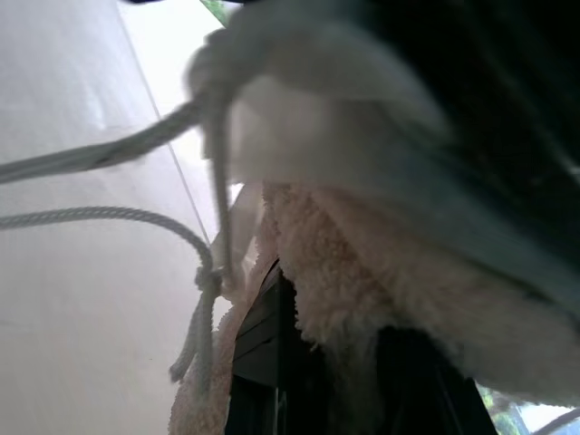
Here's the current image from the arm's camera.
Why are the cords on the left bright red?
They aren't red; they're whitish grey.
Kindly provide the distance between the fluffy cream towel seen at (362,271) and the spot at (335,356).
Roughly 14 mm in a straight line.
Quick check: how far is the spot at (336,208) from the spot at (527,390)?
Approximately 43 mm.
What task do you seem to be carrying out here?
I seem to be handling a piece of soft, fluffy fabric close to some cords.
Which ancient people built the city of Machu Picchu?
Machu Picchu was built by the Inca.
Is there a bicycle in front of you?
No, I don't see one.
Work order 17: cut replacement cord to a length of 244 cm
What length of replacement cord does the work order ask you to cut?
The work order asks for 244 cm of replacement cord.
